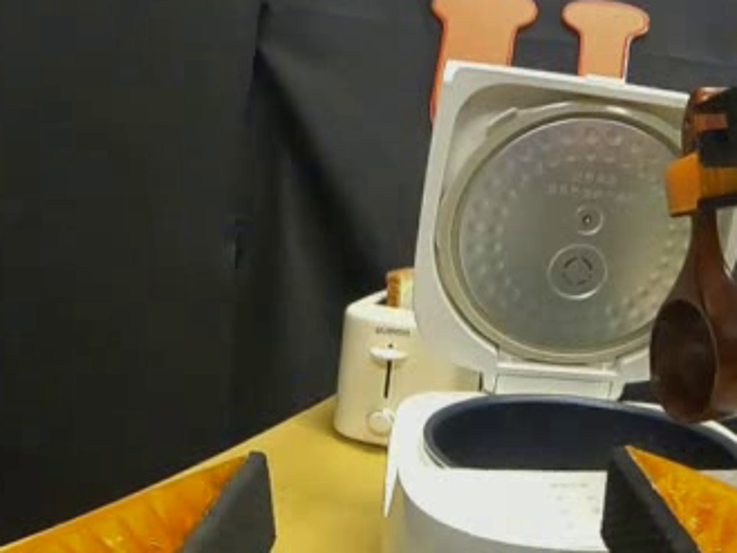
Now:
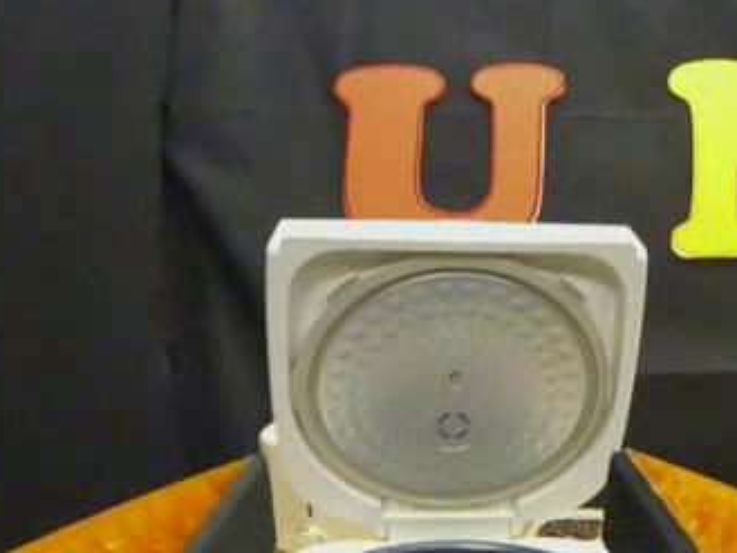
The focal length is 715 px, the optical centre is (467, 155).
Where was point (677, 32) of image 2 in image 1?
out of view
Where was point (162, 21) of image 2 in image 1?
out of view
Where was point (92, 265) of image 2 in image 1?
[177, 151]
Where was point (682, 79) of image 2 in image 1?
out of view
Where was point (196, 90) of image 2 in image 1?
out of view
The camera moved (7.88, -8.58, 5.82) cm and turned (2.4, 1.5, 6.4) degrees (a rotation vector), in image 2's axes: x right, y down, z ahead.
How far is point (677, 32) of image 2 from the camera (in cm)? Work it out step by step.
Match in image 1: out of view, so can't triangulate
Estimated depth: about 90.6 cm
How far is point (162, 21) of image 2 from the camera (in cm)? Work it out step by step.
Match in image 1: out of view, so can't triangulate
Estimated depth: about 95.8 cm
